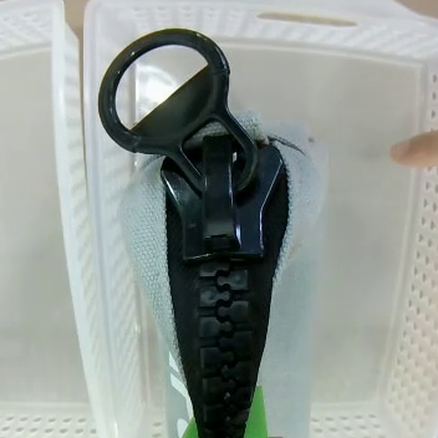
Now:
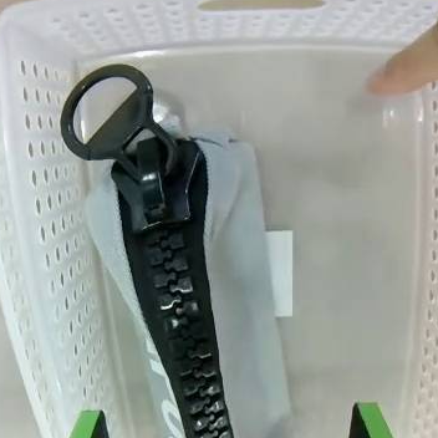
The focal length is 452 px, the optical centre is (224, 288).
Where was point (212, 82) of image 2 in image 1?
[250, 74]
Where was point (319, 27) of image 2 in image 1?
[347, 40]
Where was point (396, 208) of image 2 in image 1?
[392, 195]
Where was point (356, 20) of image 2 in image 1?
[380, 39]
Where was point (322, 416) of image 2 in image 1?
[315, 369]
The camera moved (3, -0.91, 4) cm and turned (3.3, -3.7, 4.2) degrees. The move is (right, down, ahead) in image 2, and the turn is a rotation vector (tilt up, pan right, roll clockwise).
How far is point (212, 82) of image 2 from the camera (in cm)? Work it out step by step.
Same point in image 1: (250, 74)
Lens distortion: too large to triangulate
Estimated depth ≈ 21.7 cm
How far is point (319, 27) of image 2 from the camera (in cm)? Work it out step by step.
Same point in image 1: (347, 40)
Lens distortion: too large to triangulate
Estimated depth ≈ 18.9 cm
